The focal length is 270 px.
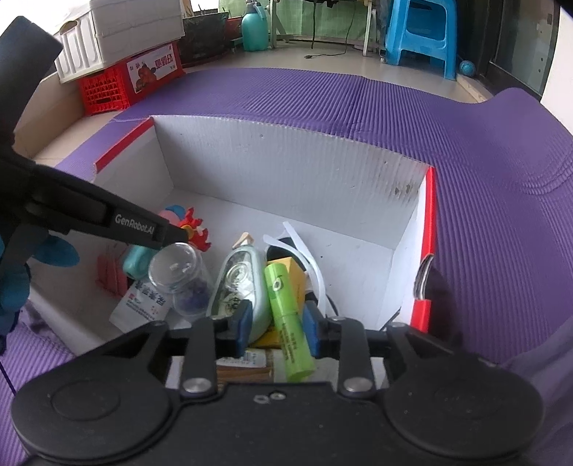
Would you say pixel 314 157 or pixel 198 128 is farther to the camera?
pixel 198 128

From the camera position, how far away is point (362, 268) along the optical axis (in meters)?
0.248

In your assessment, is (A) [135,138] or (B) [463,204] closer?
(A) [135,138]

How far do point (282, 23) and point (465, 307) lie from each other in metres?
1.693

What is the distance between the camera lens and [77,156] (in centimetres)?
46.5

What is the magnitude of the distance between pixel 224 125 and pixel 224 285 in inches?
5.51

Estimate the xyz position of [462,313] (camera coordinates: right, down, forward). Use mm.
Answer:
(180, 80, 226)

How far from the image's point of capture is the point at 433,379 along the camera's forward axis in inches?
2.10

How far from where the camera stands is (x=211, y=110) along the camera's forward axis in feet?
1.784

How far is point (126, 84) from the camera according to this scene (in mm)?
615

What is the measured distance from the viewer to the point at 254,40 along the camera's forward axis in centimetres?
108.7

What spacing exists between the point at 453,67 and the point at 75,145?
1.456 meters

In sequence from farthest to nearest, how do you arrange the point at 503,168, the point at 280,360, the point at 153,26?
the point at 153,26
the point at 503,168
the point at 280,360

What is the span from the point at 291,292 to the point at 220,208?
158 mm

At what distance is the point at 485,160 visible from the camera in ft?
1.399

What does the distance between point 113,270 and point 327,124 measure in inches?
16.82

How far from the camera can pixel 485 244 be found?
0.936ft

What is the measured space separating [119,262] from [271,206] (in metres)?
0.166

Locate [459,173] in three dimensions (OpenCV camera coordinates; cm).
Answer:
(29.4, -10.3, 38.7)

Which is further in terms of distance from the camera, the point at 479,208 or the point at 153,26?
the point at 153,26

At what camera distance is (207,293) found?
197mm

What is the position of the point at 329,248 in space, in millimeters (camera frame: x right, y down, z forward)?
(42, 15, 263)

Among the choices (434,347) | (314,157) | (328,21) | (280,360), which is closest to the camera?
(434,347)
